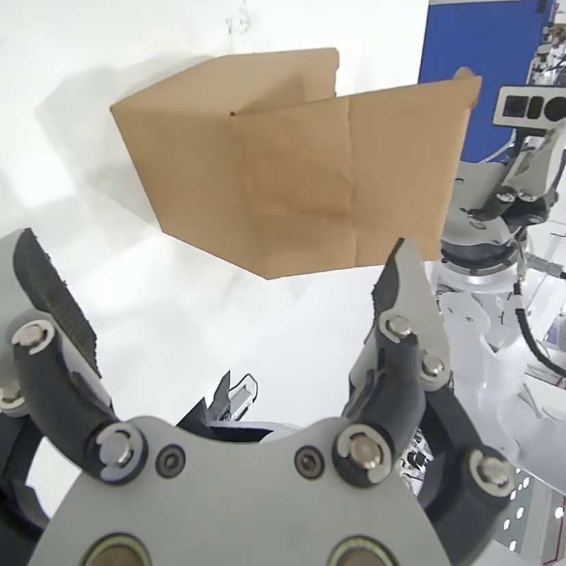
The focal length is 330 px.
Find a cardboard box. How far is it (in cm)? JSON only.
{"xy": [280, 176], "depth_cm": 11.6}
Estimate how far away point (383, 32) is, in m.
0.358
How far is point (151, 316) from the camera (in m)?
0.216
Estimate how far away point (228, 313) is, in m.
0.285
